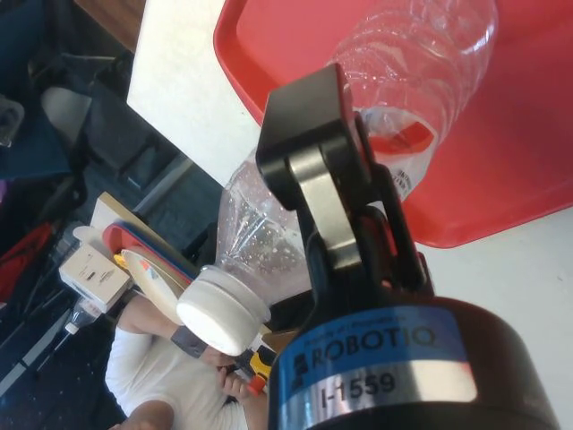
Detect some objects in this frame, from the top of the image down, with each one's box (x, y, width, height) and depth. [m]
red plastic tray: [214, 0, 359, 247]; 0.363 m
red bag: [0, 223, 52, 80]; 2.441 m
white cardboard box: [59, 244, 73, 69]; 1.362 m

